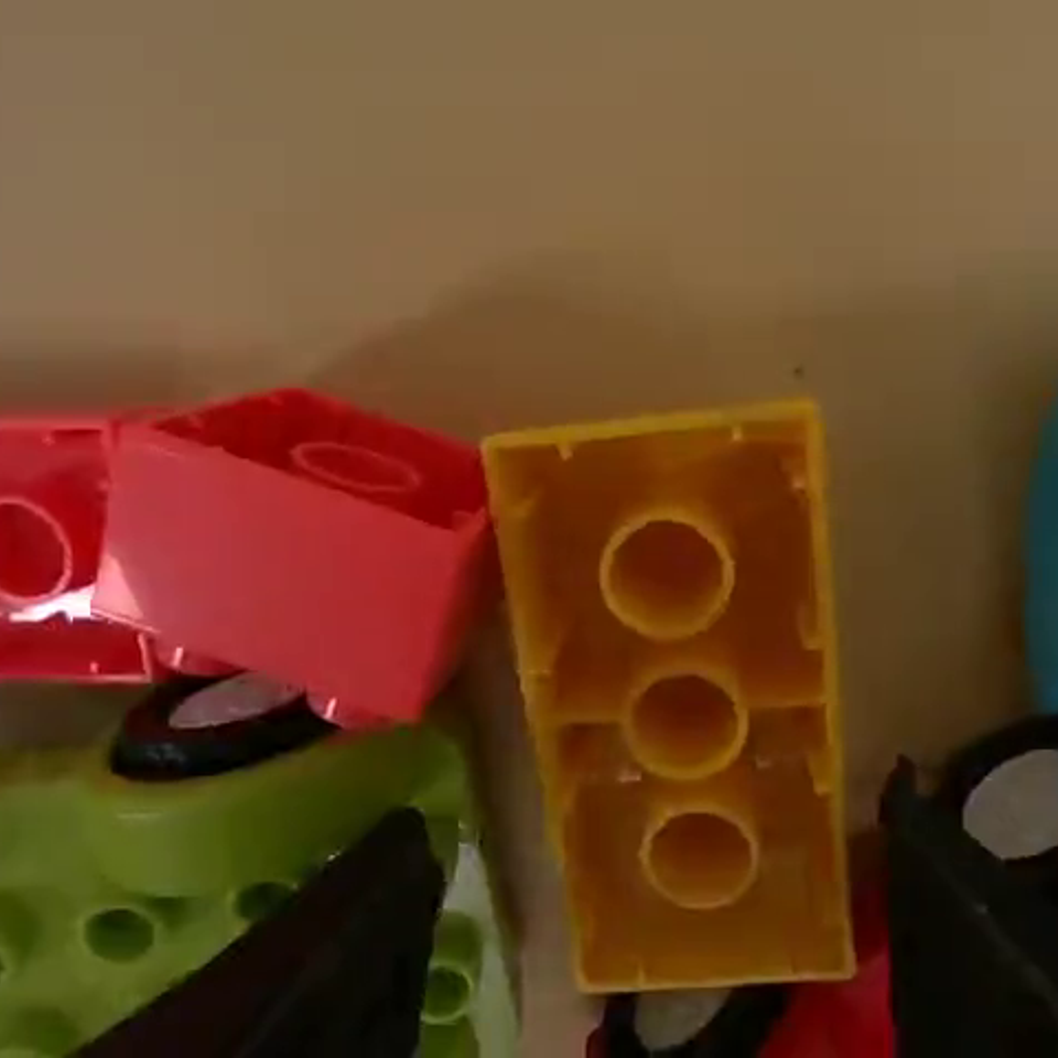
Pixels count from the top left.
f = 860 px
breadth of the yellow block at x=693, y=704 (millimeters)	32
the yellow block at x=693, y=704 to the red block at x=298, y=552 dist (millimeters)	43
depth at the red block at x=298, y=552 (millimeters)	77
